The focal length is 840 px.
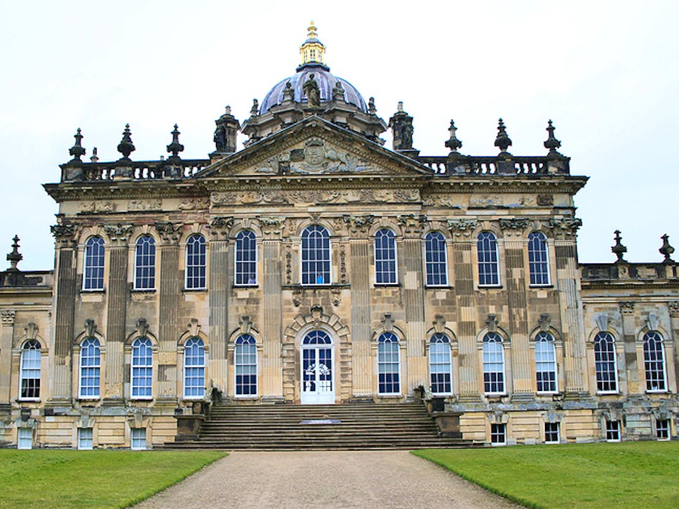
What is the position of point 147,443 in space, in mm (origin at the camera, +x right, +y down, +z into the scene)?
(-7514, 7401, 32549)

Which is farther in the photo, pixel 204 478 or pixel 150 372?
pixel 150 372

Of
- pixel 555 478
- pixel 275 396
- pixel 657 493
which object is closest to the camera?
pixel 657 493

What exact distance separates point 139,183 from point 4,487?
2006 centimetres

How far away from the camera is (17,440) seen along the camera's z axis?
110ft

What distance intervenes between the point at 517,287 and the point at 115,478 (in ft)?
68.0

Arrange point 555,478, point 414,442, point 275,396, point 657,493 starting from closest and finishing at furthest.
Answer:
1. point 657,493
2. point 555,478
3. point 414,442
4. point 275,396

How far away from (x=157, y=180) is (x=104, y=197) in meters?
2.48

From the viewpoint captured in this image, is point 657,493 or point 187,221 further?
point 187,221

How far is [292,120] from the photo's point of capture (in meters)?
45.1

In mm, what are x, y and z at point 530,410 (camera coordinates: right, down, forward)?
(7514, 6133, 33264)

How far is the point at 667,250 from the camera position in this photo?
37405 millimetres

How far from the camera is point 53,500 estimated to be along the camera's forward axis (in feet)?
46.9

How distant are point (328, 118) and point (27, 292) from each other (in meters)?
16.9

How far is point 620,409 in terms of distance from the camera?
34480mm

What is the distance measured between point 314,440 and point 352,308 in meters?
6.89

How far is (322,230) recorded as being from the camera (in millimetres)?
34275

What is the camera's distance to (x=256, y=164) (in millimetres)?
34465

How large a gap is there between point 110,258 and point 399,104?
14.6 meters

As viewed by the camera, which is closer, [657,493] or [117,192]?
[657,493]

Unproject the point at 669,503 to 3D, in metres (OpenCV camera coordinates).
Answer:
(5.22, 3.94, 13.44)

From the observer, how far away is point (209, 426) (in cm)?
2962

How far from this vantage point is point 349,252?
3400 centimetres
